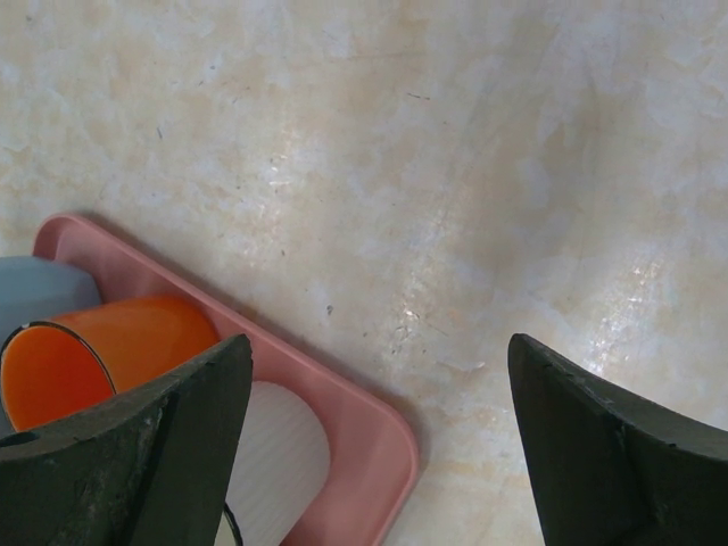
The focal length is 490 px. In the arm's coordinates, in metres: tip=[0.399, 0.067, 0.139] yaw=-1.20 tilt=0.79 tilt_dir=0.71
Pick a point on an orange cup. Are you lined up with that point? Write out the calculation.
Orange cup: pixel (96, 340)
Where the gripper would land if it went straight down: (456, 286)
Offset right in the picture: about -0.167 m
Offset up in the picture: about -0.025 m
Picture right, in the arm's axes = (cos(yaw), sin(yaw)) = (cos(-1.20), sin(-1.20)) = (0.362, -0.932)
Picture up, in the arm's axes = (-sin(yaw), cos(yaw)) = (0.932, 0.362)
Move = offset right * picture right + offset up * picture up = -0.167 * (0.362, -0.932) + (-0.025) * (0.932, 0.362) = (-0.084, 0.147) m
Goal = tip + move = (0.399, 0.067) + (-0.084, 0.147) = (0.315, 0.214) m
Length of the move = sqrt((-0.084)^2 + 0.147^2) = 0.169 m
Lined up (within 0.02 m)? 0.169 >= 0.02, so no
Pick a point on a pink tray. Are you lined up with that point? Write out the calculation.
Pink tray: pixel (350, 514)
Where the gripper would land if it went straight down: (456, 286)
Offset right in the picture: about -0.065 m
Offset up in the picture: about -0.150 m
Picture right, in the arm's axes = (cos(yaw), sin(yaw)) = (cos(-1.20), sin(-1.20)) = (0.362, -0.932)
Picture up, in the arm's axes = (-sin(yaw), cos(yaw)) = (0.932, 0.362)
Move = offset right * picture right + offset up * picture up = -0.065 * (0.362, -0.932) + (-0.150) * (0.932, 0.362) = (-0.163, 0.006) m
Goal = tip + move = (0.399, 0.067) + (-0.163, 0.006) = (0.236, 0.073) m
Length of the move = sqrt((-0.163)^2 + 0.006^2) = 0.163 m
Lined up (within 0.02 m)? 0.163 >= 0.02, so no
